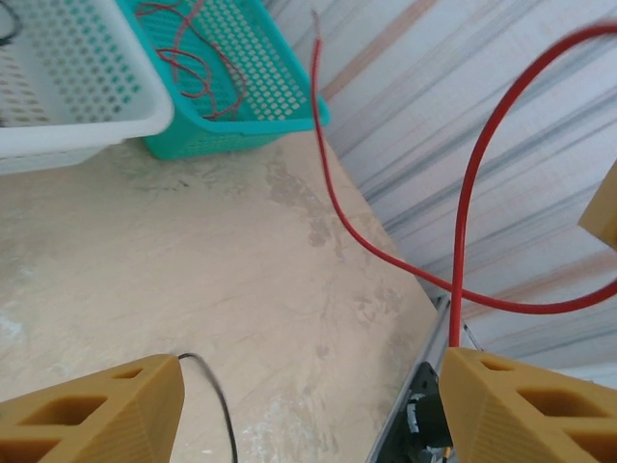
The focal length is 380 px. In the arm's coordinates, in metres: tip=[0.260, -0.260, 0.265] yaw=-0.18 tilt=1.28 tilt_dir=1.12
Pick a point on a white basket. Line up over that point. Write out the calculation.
White basket: at (82, 89)
Going straight down, the gripper lands: below the image
Error right in the image: about -0.103 m
Error up in the image: about 0.280 m
Image right, in the arm's axes = (cos(yaw), sin(yaw)) = (cos(-0.18), sin(-0.18)) = (0.984, -0.179)
Image up, in the arm's axes = (-sin(yaw), cos(yaw)) = (0.179, 0.984)
Move = error right * image right + error up * image up = -0.103 * (0.984, -0.179) + 0.280 * (0.179, 0.984) = (-0.051, 0.294) m
Target = tip + move = (0.260, -0.260) + (-0.051, 0.294) = (0.209, 0.034) m
Length of the move = sqrt((-0.051)^2 + 0.294^2) = 0.298 m
Lined up before moving (within 0.02 m)? 0.298 >= 0.02, so no
